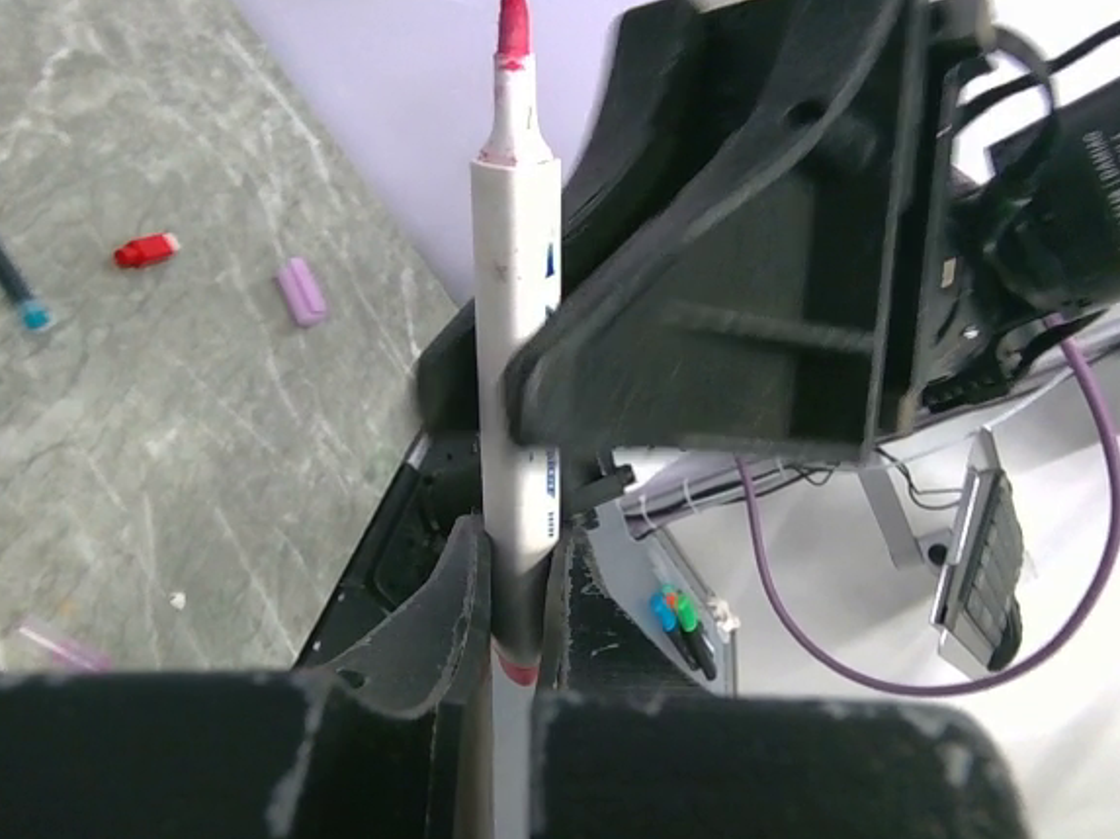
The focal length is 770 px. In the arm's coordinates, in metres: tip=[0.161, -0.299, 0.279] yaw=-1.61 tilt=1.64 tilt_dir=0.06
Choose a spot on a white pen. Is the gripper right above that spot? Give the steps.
White pen: at (515, 175)
Where the gripper would land: (535, 539)
Offset right in the picture ≈ -0.060 m
Offset up in the picture ≈ 0.001 m
Picture right, in the arm's axes = (cos(yaw), sin(yaw)) = (cos(-1.61), sin(-1.61)) = (-0.039, -0.999)
Picture up, in the arm's axes = (-sin(yaw), cos(yaw)) = (0.999, -0.039)
Move = offset right * picture right + offset up * picture up = -0.060 * (-0.039, -0.999) + 0.001 * (0.999, -0.039) = (0.003, 0.060) m
Goal = tip + move = (0.161, -0.299) + (0.003, 0.060) = (0.164, -0.239) m
Length of the move = sqrt(0.003^2 + 0.060^2) = 0.060 m
Lined up (within 0.02 m)? 0.060 >= 0.02, so no
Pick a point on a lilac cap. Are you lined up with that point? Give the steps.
Lilac cap: at (298, 282)
Where the gripper would land: (535, 539)
Offset right in the picture ≈ 0.027 m (as if seen from straight overhead; perspective puts the point's pixel left of the landing spot)
Offset up in the picture ≈ 0.356 m
Picture right, in the arm's axes = (cos(yaw), sin(yaw)) = (cos(-1.61), sin(-1.61)) = (-0.039, -0.999)
Picture up, in the arm's axes = (-sin(yaw), cos(yaw)) = (0.999, -0.039)
Move = offset right * picture right + offset up * picture up = 0.027 * (-0.039, -0.999) + 0.356 * (0.999, -0.039) = (0.355, -0.041) m
Goal = tip + move = (0.161, -0.299) + (0.355, -0.041) = (0.516, -0.340) m
Length of the move = sqrt(0.355^2 + (-0.041)^2) = 0.357 m
Lined up (within 0.02 m)? 0.357 >= 0.02, so no
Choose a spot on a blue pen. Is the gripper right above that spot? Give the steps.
Blue pen: at (32, 311)
Where the gripper would land: (535, 539)
Offset right in the picture ≈ -0.074 m
Offset up in the picture ≈ 0.203 m
Picture right, in the arm's axes = (cos(yaw), sin(yaw)) = (cos(-1.61), sin(-1.61)) = (-0.039, -0.999)
Picture up, in the arm's axes = (-sin(yaw), cos(yaw)) = (0.999, -0.039)
Move = offset right * picture right + offset up * picture up = -0.074 * (-0.039, -0.999) + 0.203 * (0.999, -0.039) = (0.206, 0.066) m
Goal = tip + move = (0.161, -0.299) + (0.206, 0.066) = (0.367, -0.233) m
Length of the move = sqrt(0.206^2 + 0.066^2) = 0.216 m
Lined up (within 0.02 m)? 0.216 >= 0.02, so no
